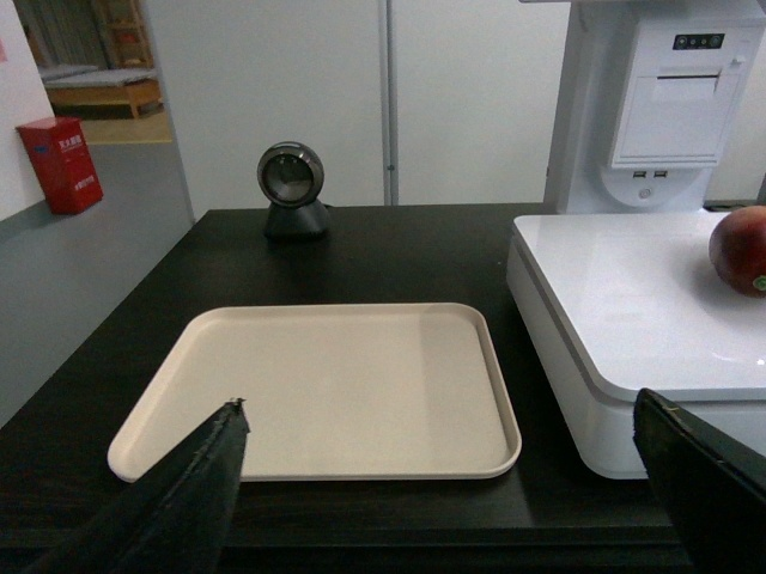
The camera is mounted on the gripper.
Going 400 mm along the direction the fingers point: short of the beige tray at (357,391) still? no
Quick one: is the beige tray at (357,391) leftward of the tool tip? yes
